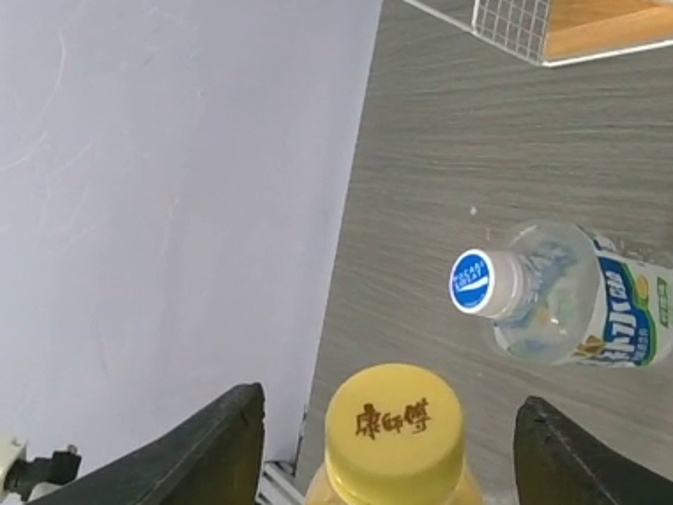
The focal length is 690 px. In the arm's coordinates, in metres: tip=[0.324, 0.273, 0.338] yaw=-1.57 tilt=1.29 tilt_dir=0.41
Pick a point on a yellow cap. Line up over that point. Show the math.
Yellow cap: at (393, 428)
Spot straight below the gripper: (385, 409)
Error right in the image ≈ 0.006 m
Error up in the image ≈ -0.004 m
Image right, in the arm's axes = (cos(yaw), sin(yaw)) = (cos(-1.57), sin(-1.57)) = (0.001, -1.000)
Image up, in the arm's axes = (-sin(yaw), cos(yaw)) = (1.000, 0.001)
Move = error right * image right + error up * image up = 0.006 * (0.001, -1.000) + (-0.004) * (1.000, 0.001) = (-0.004, -0.006) m
New position = tip + move = (0.324, 0.273) + (-0.004, -0.006) = (0.320, 0.267) m
Length of the move = sqrt((-0.004)^2 + (-0.006)^2) = 0.007 m
Already lined up (within 0.02 m)? 0.007 < 0.02, so yes
